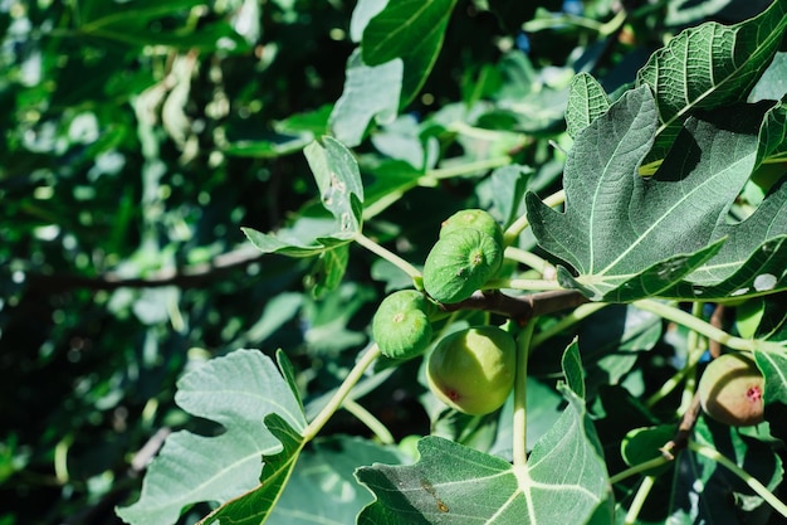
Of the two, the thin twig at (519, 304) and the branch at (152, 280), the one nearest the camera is the thin twig.
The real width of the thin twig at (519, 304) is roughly 1 centimetre.
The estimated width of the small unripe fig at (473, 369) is 4 centimetres.
